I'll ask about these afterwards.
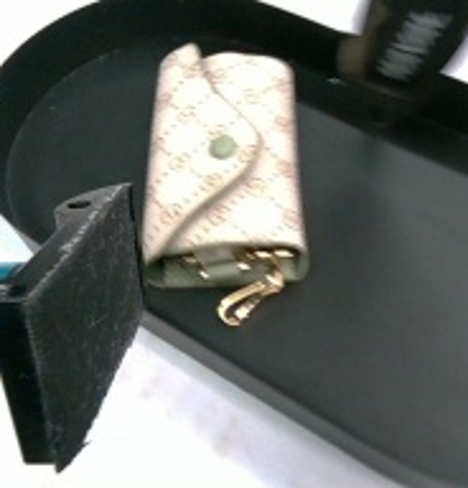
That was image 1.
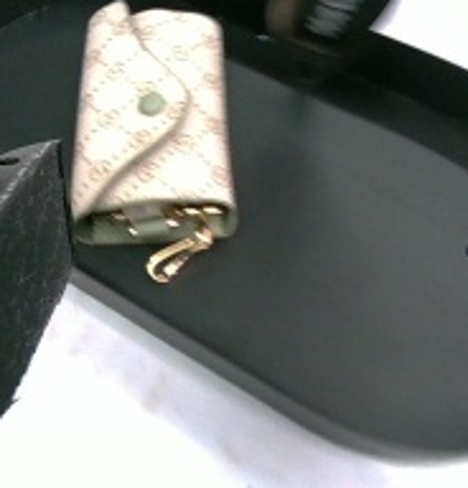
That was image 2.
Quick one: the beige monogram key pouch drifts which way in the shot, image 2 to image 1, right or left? right
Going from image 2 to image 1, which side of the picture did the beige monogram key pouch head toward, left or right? right
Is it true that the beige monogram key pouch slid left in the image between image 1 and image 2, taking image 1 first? yes
